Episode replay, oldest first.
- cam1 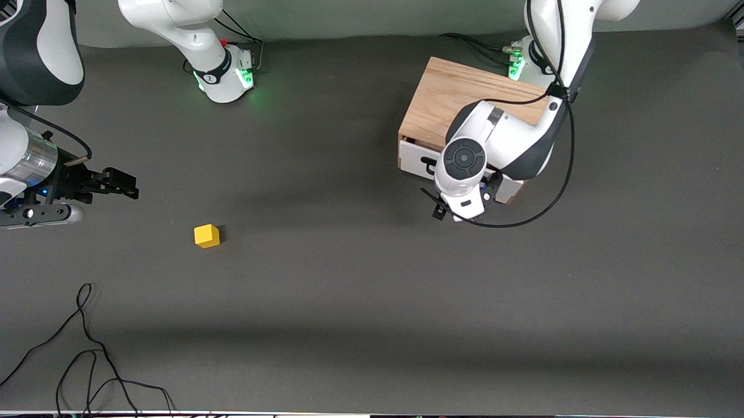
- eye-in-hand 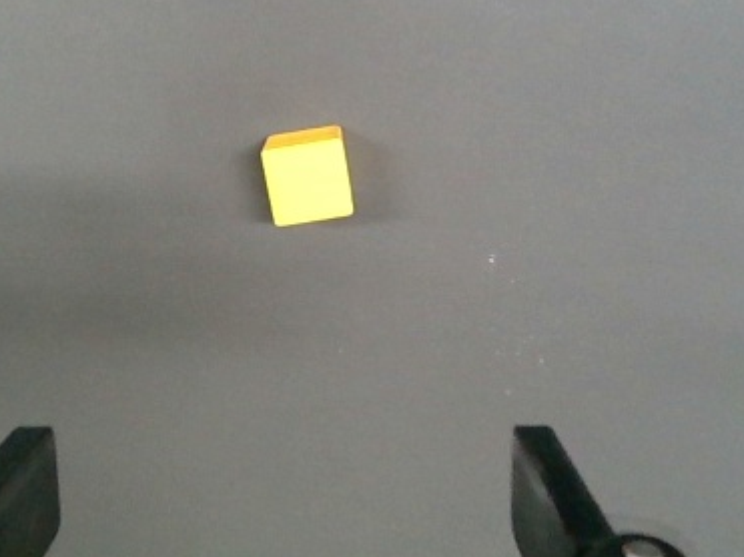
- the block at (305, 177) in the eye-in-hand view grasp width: 5.2 cm
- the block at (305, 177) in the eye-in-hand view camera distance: 47.9 cm
